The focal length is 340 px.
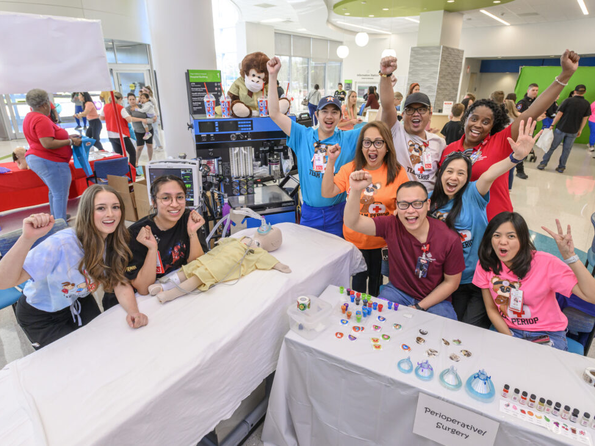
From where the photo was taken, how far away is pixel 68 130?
967 cm

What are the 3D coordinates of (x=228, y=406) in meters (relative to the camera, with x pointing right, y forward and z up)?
(-0.31, 1.51, -0.81)

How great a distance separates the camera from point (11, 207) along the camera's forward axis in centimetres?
466

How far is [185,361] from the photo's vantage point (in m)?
1.32

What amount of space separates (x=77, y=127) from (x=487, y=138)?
10.5m

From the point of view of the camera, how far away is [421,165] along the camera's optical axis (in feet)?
7.98

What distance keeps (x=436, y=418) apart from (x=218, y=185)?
2.53 m

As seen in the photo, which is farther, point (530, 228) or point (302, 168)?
point (530, 228)

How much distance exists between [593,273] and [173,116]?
457 cm

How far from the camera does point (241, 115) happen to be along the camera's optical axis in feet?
10.3

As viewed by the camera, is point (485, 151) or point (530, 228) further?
point (530, 228)

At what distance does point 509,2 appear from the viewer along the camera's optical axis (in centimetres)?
845

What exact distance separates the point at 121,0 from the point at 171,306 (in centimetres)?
1007

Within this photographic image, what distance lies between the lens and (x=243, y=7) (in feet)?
31.8

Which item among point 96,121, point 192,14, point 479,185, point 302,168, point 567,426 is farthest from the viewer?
point 96,121

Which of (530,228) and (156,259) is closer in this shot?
(156,259)

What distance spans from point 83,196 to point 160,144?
7.92m

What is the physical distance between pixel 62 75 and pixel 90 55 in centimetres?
37

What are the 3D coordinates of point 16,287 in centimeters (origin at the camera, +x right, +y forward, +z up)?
(-181, 221, -42)

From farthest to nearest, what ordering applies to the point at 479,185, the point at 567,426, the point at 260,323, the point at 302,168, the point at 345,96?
1. the point at 345,96
2. the point at 302,168
3. the point at 479,185
4. the point at 260,323
5. the point at 567,426

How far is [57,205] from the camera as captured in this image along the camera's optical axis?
411cm

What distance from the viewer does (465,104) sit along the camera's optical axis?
20.4ft

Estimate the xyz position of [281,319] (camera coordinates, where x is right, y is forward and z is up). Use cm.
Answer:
(-8, 179, -51)
